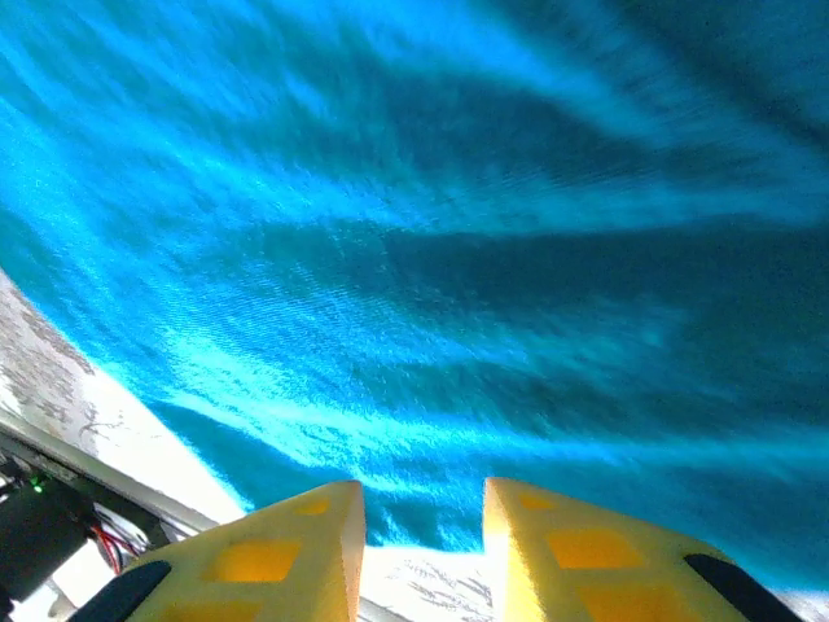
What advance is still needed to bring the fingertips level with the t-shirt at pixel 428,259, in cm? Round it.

3 cm from the fingertips.

